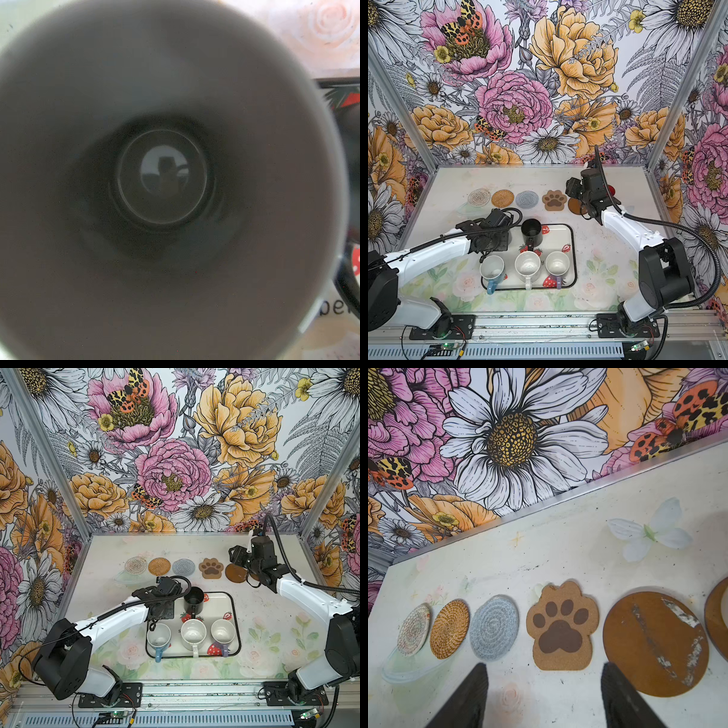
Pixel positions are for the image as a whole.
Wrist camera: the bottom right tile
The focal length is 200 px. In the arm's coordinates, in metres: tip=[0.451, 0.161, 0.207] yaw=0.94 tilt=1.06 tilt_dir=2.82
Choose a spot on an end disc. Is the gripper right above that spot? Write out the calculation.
End disc: at (723, 641)
Spot straight below the gripper: (619, 677)
Error right in the picture ~ 0.111 m
Error up in the picture ~ 0.029 m
Picture right, in the arm's axes = (cos(yaw), sin(yaw)) = (cos(0.94), sin(0.94)) = (0.590, 0.808)
Picture up, in the arm's axes = (-sin(yaw), cos(yaw)) = (-0.808, 0.590)
Move = error right * picture right + error up * picture up = 0.111 * (0.590, 0.808) + 0.029 * (-0.808, 0.590) = (0.042, 0.107) m
New position = tip + move = (0.451, 0.161) + (0.042, 0.107) = (0.493, 0.268) m
Distance to move = sqrt(0.042**2 + 0.107**2) = 0.115 m
Lined up (within 0.02 m)? 0.115 >= 0.02, so no
